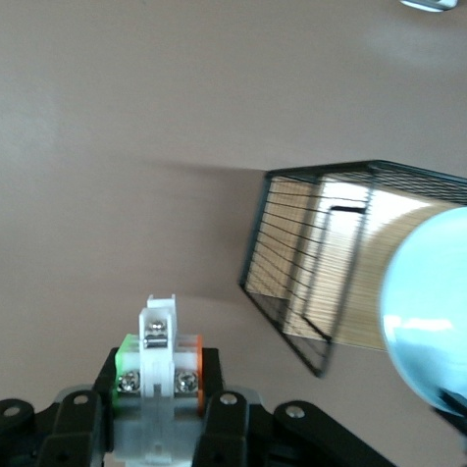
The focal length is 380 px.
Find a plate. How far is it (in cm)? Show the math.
Pixel: (441, 280)
Edges: (439, 214), (439, 407)
Apparent size = 407 - 214 = 193 px
Real size: about 18.1 cm
Depth = focal length * real size / apparent size = 380 * 18.1 / 193 = 35.6 cm
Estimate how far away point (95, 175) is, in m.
0.475
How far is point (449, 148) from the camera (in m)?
0.500
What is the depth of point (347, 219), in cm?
34.7
